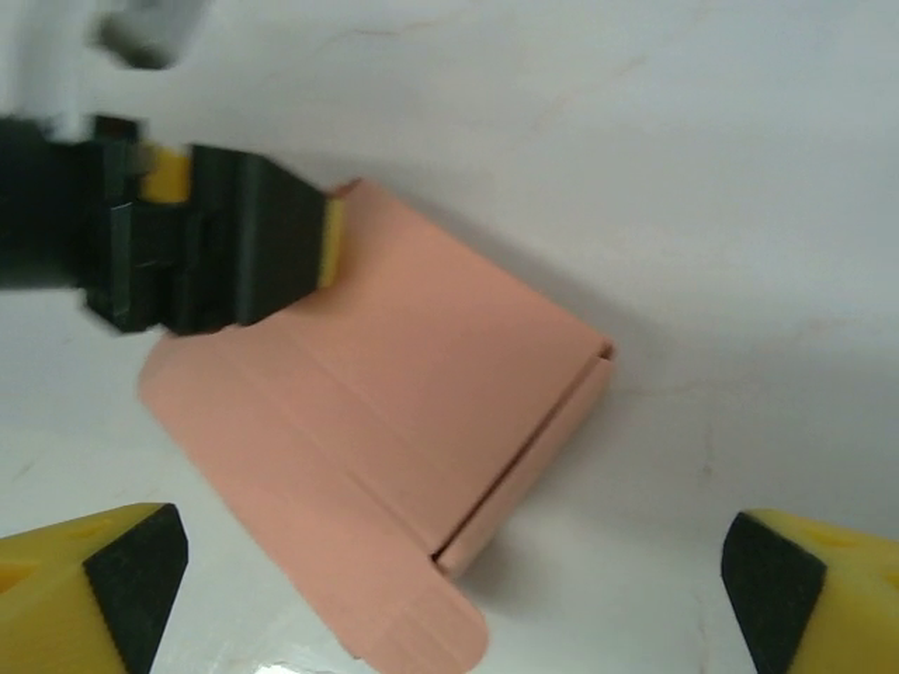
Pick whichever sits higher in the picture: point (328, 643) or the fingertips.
The fingertips.
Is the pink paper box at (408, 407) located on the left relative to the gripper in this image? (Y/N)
Y.
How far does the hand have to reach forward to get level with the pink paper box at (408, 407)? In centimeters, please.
Roughly 10.3 cm.
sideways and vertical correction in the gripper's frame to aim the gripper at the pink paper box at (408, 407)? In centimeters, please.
1.7 cm to the left, 4.4 cm down.
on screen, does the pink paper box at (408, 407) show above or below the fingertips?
Above.
